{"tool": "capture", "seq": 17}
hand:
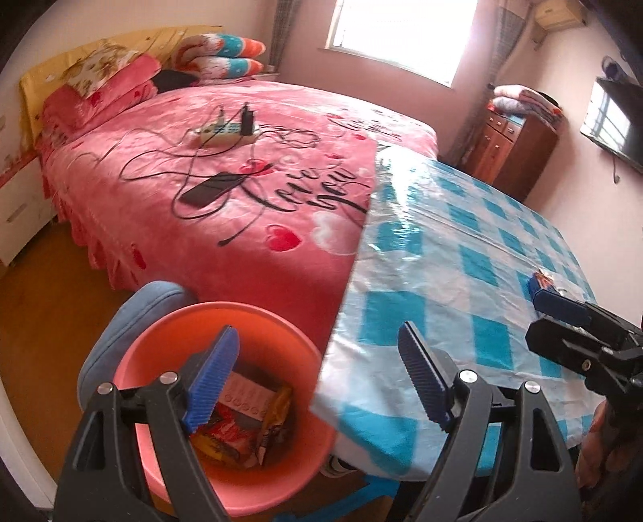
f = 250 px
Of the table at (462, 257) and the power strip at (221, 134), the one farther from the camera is the power strip.
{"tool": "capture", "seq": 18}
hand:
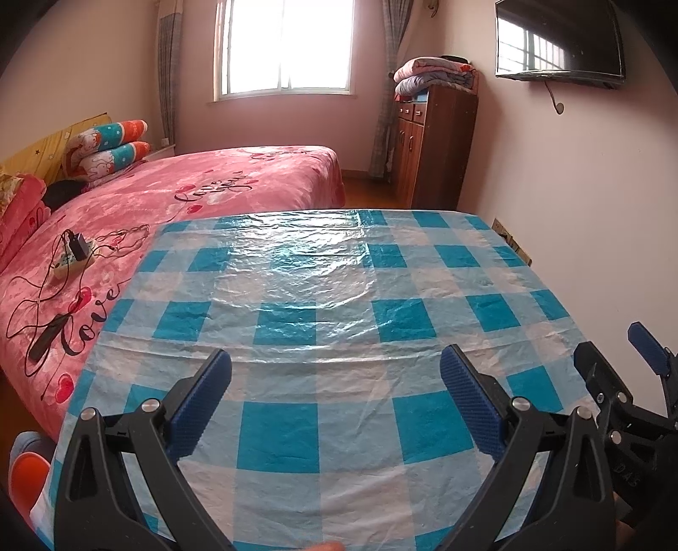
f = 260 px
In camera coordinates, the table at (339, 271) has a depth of 31.1 cm.
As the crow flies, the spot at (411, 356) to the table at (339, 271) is 13.8 cm.
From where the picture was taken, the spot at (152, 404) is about 6.1 cm away.
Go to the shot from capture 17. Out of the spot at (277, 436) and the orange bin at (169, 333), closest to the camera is the orange bin at (169, 333).
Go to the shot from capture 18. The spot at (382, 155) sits 230.1 cm from the camera.
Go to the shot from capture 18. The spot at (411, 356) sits 21.5 cm from the camera.
